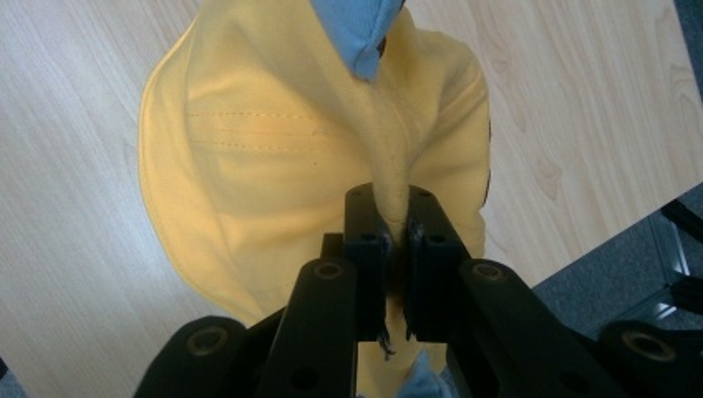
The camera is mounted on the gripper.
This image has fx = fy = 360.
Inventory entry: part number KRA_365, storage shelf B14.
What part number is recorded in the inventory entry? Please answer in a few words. KRA_365
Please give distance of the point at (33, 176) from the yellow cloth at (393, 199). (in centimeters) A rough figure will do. 25 cm
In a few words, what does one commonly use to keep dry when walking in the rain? An umbrella
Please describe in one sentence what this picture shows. A black gripper is pinching a yellow fabric item with light blue parts above a table with a pale wood-grain surface.
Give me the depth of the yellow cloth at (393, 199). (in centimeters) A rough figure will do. 9 cm
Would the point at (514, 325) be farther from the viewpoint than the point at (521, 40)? No
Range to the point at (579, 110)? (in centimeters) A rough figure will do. 32 cm
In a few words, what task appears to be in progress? Grasping a fabric item
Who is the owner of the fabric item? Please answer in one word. Unknown
